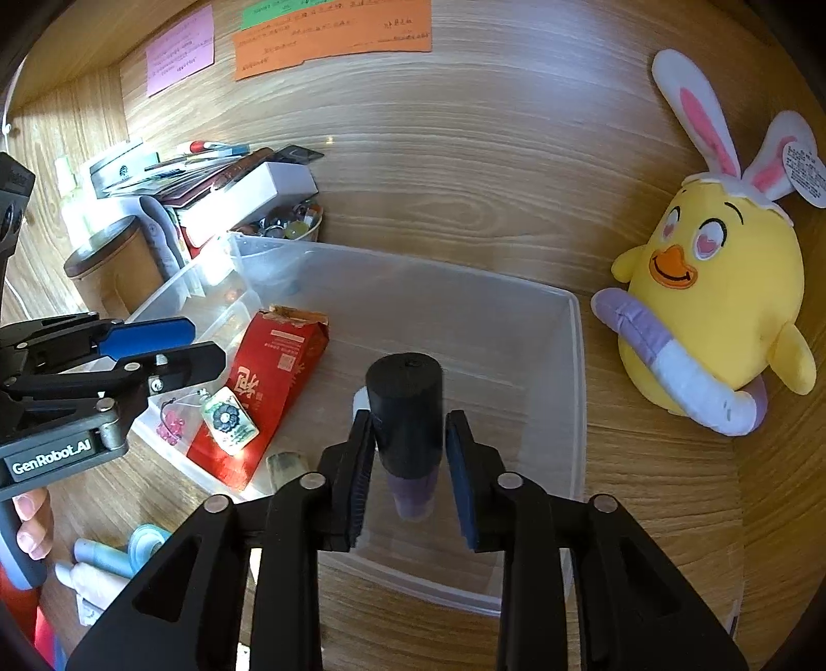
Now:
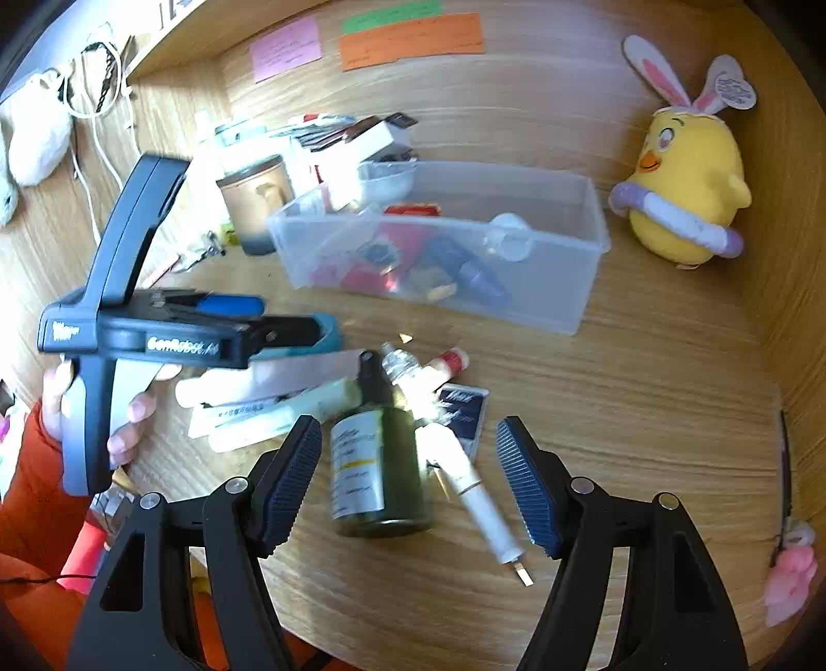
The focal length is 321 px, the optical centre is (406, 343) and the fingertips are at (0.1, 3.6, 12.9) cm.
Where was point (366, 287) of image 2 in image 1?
[212, 476]
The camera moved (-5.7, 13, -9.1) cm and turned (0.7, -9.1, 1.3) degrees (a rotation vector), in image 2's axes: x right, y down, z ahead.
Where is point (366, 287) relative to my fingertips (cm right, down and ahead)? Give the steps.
Same point in image 1: (212, 476)
Lens distortion: too large to triangulate
Estimated depth ≈ 25.9 cm
Right of the camera = (x − centre x) × depth / focal length = (366 − 406) × 25.9 / 321 = -3.2 cm
Down from the camera = (y − centre y) × depth / focal length = (287 − 343) × 25.9 / 321 = -4.5 cm
Offset = (right, down, depth) − fingertips = (-3.2, -4.5, 25.9) − (0.1, 3.6, 12.9) = (-3.3, -8.1, 13.0) cm
Between the fingers? no
